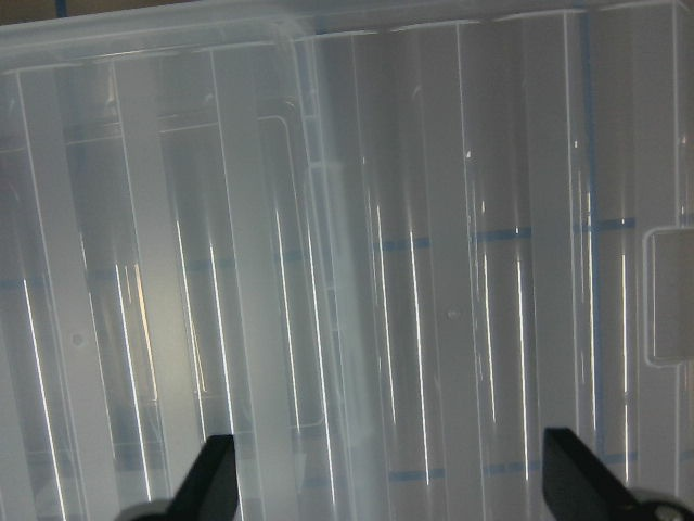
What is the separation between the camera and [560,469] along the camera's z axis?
0.438 feet

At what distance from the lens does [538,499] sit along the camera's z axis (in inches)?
11.91

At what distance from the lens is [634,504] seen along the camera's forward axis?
109mm

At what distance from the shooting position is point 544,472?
14.6 centimetres

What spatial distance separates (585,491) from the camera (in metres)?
0.118
